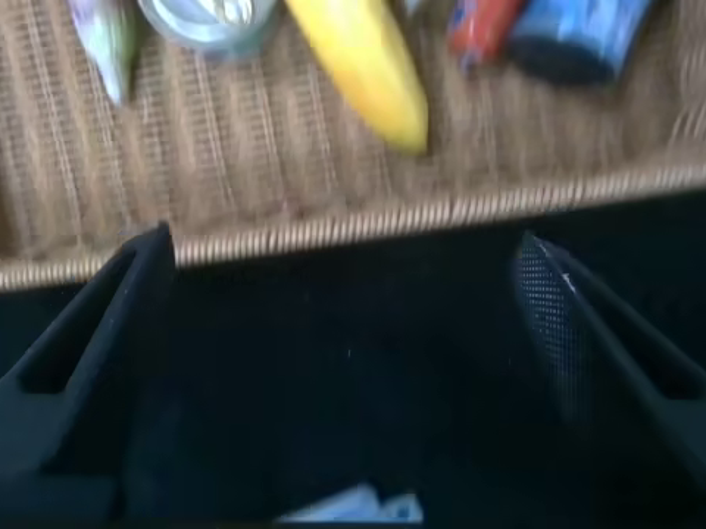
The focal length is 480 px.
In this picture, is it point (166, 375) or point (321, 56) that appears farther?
point (166, 375)

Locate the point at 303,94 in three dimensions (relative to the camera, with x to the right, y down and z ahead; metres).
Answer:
(-0.026, -0.089, 0.249)

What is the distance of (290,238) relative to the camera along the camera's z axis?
0.191 metres

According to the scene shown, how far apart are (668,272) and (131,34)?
299 mm

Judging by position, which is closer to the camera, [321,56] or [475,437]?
[321,56]

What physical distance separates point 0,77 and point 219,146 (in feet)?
0.416

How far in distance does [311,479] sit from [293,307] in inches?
4.00

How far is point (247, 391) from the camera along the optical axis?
0.880 feet

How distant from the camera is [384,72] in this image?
22.0 centimetres

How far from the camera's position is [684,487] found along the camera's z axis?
0.070 meters

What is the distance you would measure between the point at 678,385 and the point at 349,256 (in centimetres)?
18.7

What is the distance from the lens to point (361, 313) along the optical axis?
264 mm

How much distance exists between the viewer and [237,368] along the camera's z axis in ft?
0.874

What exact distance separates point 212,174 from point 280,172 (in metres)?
0.037

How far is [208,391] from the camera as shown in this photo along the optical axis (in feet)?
0.879

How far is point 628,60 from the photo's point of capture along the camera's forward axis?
253mm

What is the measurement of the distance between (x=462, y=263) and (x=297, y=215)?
0.092m

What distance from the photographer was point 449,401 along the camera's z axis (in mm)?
271

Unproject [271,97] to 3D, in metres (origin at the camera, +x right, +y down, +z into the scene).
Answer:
(-0.043, -0.088, 0.249)

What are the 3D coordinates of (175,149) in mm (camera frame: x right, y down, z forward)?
(-96, -62, 250)

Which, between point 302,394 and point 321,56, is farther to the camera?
point 302,394
